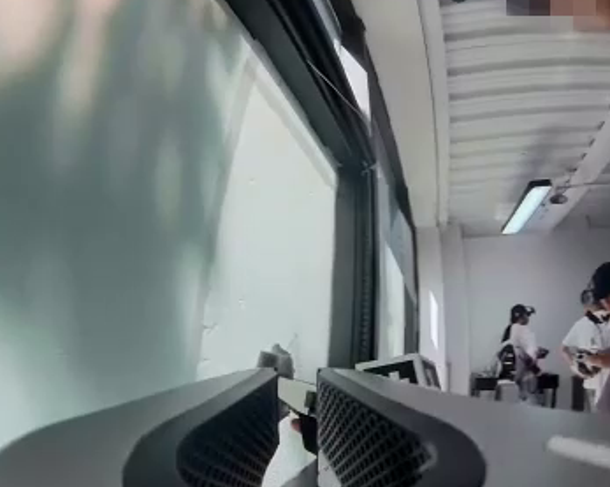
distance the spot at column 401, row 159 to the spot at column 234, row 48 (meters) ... 2.10
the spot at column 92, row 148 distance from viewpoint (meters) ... 0.17
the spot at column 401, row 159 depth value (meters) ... 2.17
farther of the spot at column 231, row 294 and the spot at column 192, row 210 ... spot at column 231, row 294
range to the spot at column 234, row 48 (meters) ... 0.34
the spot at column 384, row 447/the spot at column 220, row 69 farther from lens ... spot at column 220, row 69
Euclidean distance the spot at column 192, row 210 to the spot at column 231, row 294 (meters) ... 0.12
